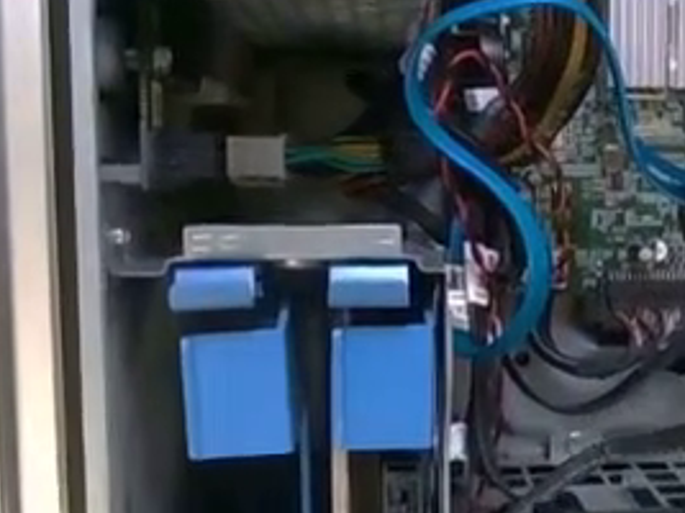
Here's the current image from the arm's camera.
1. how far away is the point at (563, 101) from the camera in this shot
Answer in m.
0.282 m
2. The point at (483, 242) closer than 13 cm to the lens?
no
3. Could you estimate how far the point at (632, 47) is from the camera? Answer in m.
0.331 m
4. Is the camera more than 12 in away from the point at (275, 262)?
no
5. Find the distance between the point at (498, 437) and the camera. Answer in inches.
13.9 in
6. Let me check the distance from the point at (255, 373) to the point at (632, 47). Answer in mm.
189 mm
